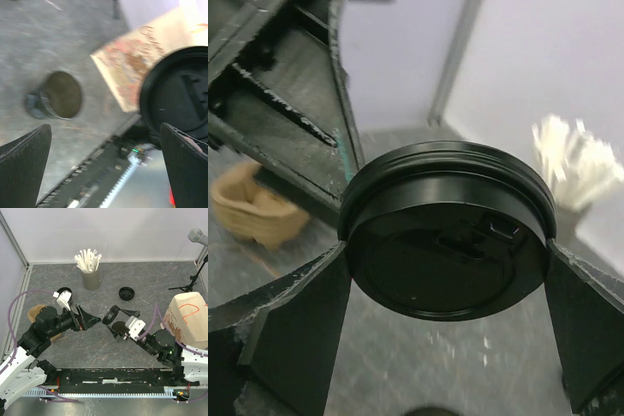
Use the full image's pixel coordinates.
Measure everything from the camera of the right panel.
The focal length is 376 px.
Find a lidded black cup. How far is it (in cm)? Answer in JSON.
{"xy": [446, 217], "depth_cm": 12.4}
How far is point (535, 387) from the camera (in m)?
0.466
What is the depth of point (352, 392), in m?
0.391
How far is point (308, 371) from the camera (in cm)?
10.0
